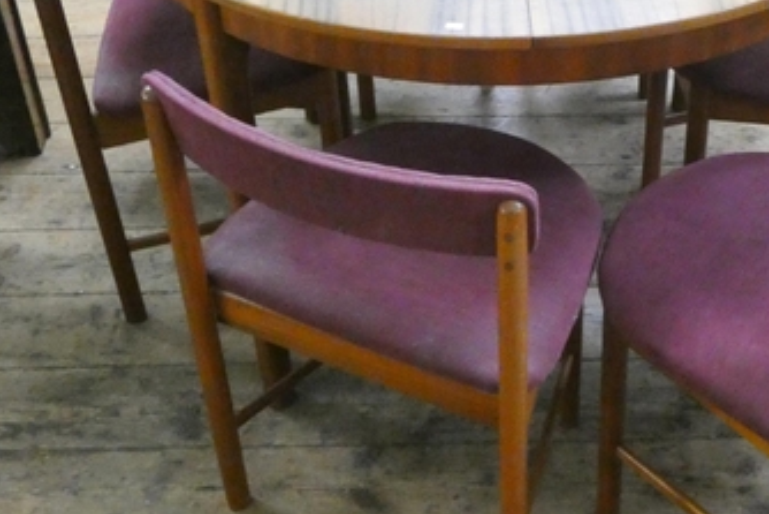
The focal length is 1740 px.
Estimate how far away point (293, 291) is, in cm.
204.0
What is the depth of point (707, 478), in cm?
237.4
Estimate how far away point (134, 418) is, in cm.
246.5
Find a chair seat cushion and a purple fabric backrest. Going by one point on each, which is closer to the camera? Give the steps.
Chair seat cushion: at (422, 280), depth ≈ 203.5 cm
Purple fabric backrest: at (341, 183), depth ≈ 172.5 cm
Compare the depths: 172.5 < 203.5
Answer: purple fabric backrest
